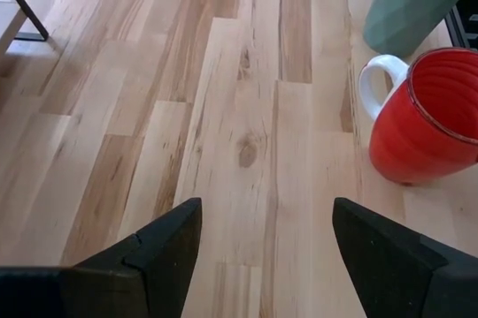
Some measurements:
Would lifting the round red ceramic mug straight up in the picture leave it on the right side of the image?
Yes
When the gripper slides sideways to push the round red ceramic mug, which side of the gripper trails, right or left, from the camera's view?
Left
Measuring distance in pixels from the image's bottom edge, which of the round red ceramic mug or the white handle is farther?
The white handle
